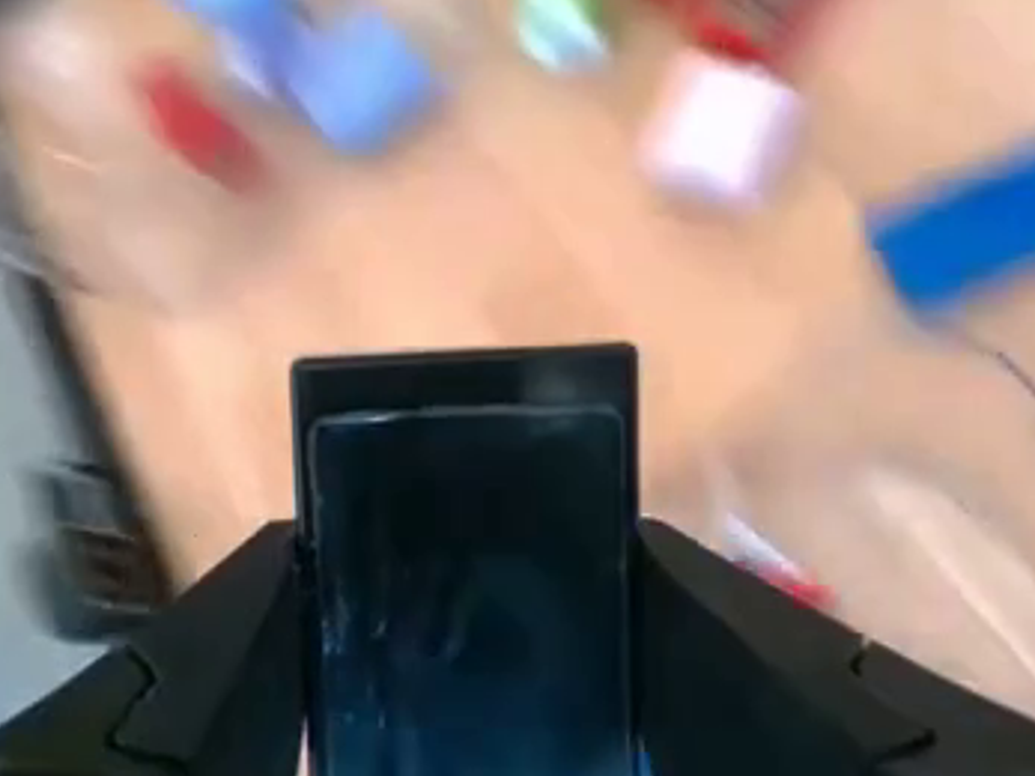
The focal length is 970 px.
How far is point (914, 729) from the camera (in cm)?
6.1
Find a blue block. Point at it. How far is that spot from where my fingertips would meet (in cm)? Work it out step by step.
Where the fingertips would meet: pixel (477, 567), depth ≈ 10.9 cm
Blue block: pixel (1015, 216), depth ≈ 32.2 cm
Forward = object depth − fingertip depth = 32.2 − 10.9 = 21.3 cm
Right of the fingertips ≈ 20.1 cm
Down from the fingertips ≈ -8.1 cm
Straight-line distance = √(forward² + right² + down²) = √(21.3² + 20.1² + (-8.1)²) = 30.4 cm
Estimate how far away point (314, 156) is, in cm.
49.3
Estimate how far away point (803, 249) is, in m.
0.367
